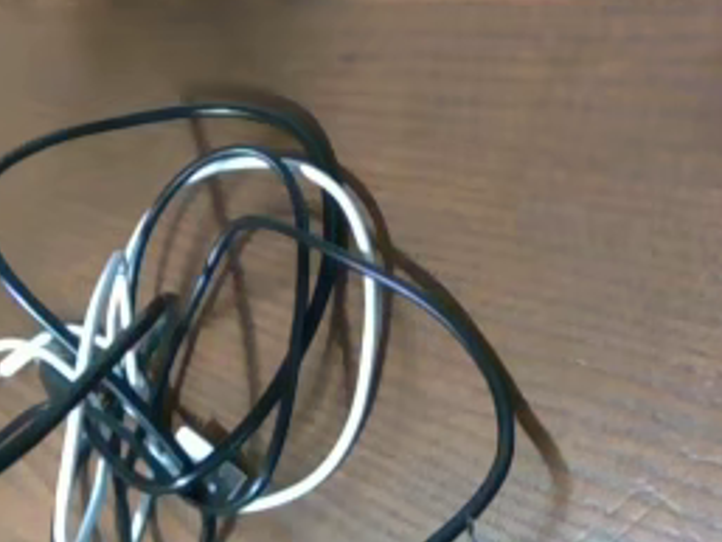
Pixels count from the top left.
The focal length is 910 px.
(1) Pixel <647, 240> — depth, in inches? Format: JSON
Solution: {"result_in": 7.8}
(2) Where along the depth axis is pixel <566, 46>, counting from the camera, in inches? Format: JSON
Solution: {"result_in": 8.7}
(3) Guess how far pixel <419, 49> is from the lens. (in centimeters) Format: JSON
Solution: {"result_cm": 24.5}
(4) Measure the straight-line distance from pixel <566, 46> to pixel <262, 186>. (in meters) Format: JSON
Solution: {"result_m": 0.093}
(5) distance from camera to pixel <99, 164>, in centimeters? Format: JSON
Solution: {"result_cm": 31.9}
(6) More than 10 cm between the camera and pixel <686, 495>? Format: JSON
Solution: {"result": true}
